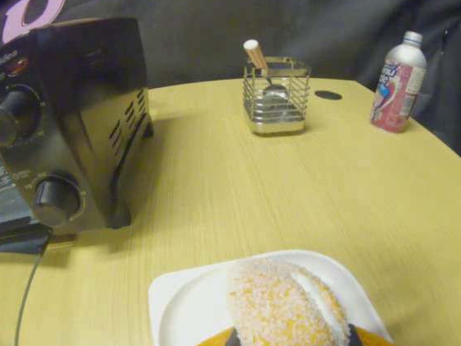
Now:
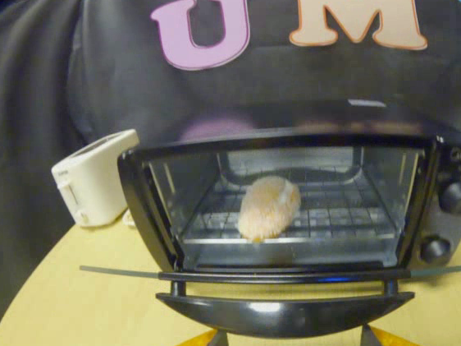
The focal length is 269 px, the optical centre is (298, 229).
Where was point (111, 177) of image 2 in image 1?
out of view
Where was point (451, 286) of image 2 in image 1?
[142, 252]
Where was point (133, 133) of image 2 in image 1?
out of view
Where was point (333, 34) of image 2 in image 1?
out of view
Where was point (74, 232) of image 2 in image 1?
out of view
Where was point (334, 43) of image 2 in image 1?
out of view
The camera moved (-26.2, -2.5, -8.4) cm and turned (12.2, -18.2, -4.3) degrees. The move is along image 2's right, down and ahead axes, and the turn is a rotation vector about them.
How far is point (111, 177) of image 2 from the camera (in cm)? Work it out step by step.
Same point in image 1: out of view, so can't triangulate
Estimated depth ≈ 42.6 cm
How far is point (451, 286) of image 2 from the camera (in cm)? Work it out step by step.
Same point in image 1: (142, 252)
Lens distortion: too large to triangulate
Estimated depth ≈ 30.4 cm
